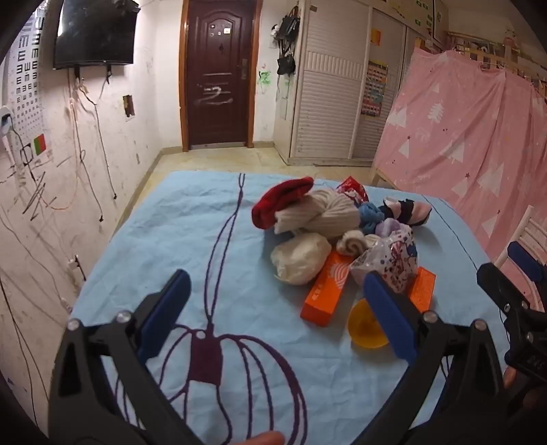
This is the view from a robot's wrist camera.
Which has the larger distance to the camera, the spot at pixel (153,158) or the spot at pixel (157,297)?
the spot at pixel (153,158)
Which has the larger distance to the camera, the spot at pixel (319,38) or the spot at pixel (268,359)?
the spot at pixel (319,38)
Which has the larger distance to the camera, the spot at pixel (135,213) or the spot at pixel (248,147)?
the spot at pixel (248,147)
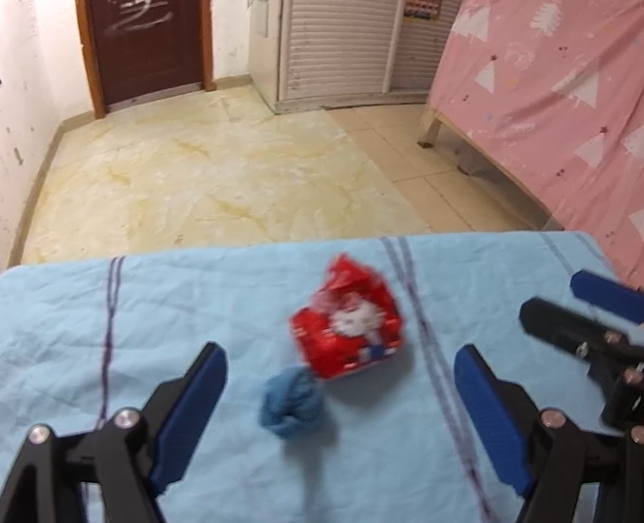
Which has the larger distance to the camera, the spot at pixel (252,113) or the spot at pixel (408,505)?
the spot at pixel (252,113)
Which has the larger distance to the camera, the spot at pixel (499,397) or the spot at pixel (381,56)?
the spot at pixel (381,56)
